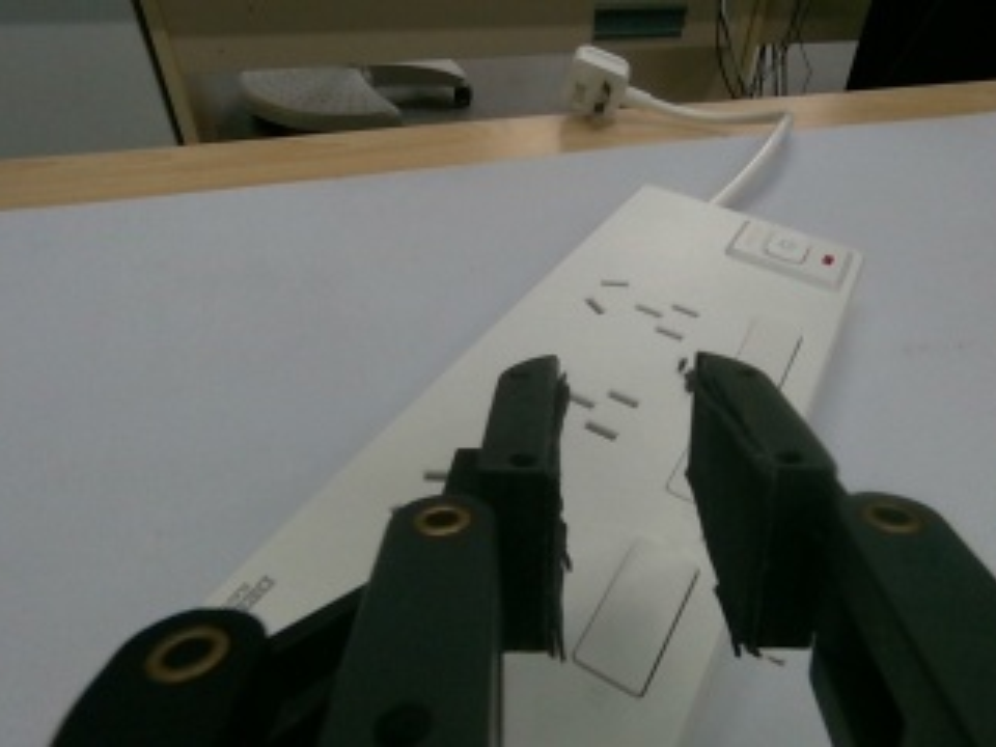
Does the plug fit in 0.01 metres of space side to side? Answer in JSON.
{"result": false}
Which sits further from the lens, the plug or the power strip? Answer in JSON.
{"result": "plug"}
